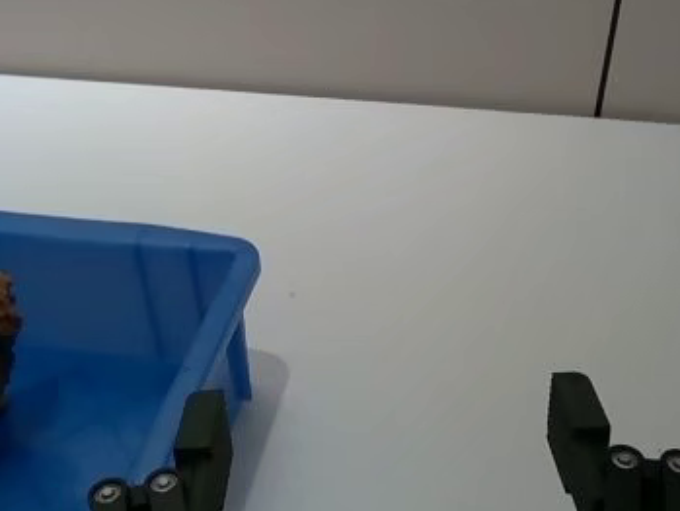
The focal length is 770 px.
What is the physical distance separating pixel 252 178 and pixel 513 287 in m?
0.179

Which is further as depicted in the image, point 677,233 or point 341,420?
point 677,233

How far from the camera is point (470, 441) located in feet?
1.064

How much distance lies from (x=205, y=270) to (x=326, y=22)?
0.925 feet

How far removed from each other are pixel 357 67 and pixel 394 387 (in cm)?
28.6

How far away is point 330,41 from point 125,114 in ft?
0.508

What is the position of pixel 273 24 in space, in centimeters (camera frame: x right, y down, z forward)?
(-4.8, -16.7, 54.6)

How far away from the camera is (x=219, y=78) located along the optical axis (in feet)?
1.907

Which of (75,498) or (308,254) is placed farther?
(308,254)

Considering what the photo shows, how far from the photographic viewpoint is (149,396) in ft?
1.121

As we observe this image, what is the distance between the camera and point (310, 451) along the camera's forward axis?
32.2cm

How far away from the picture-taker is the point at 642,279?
401 millimetres

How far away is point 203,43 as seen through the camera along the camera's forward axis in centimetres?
56.7

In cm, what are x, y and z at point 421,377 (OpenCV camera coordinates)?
(3.8, 5.5, 35.3)

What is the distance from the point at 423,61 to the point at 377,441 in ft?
1.020

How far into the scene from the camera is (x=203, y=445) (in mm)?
161

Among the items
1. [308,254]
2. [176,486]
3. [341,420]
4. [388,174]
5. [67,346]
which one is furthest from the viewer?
[388,174]

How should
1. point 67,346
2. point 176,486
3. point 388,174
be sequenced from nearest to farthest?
point 176,486 → point 67,346 → point 388,174

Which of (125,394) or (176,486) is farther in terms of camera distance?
(125,394)

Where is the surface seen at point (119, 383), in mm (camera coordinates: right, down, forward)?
(-97, 56, 348)

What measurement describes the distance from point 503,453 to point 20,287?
0.725 feet

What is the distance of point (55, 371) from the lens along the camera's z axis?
1.162 feet

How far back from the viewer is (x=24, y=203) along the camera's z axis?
1.527ft
